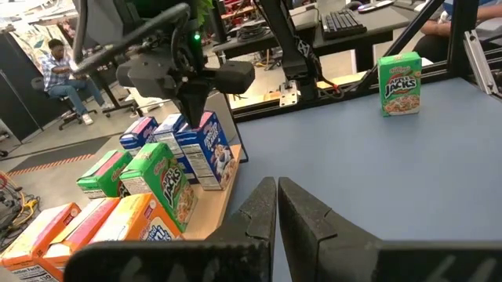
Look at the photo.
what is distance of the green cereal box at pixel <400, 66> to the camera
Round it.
50cm
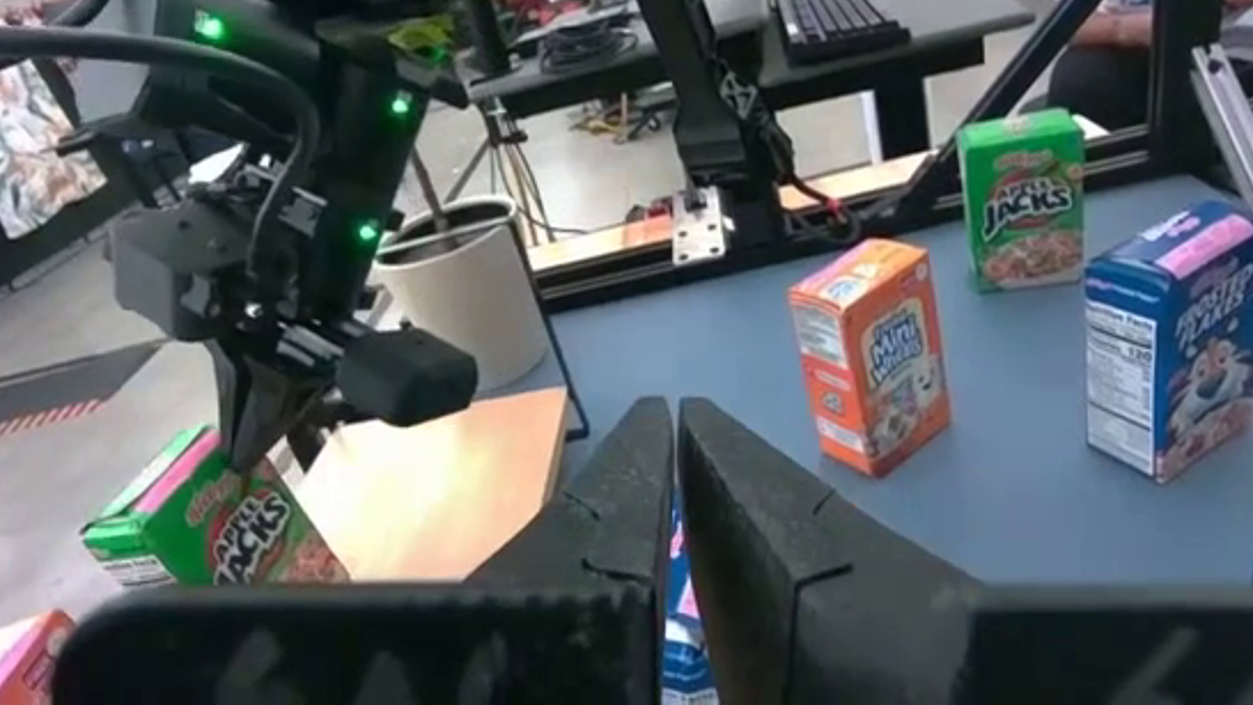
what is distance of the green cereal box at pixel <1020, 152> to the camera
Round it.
50cm
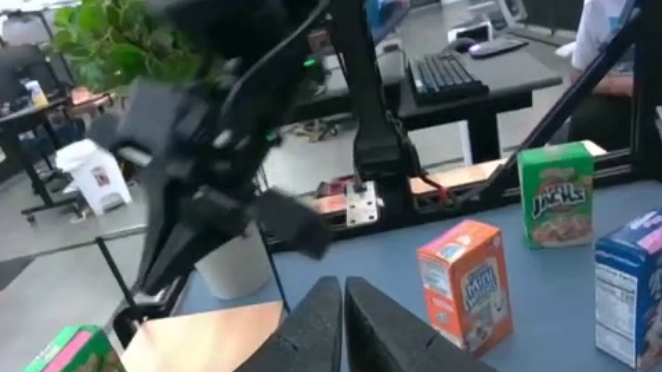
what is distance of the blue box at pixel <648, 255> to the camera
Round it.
34cm
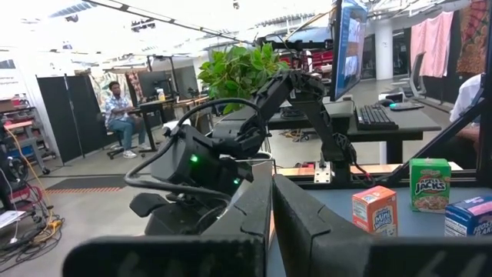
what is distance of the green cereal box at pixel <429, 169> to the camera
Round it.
55cm
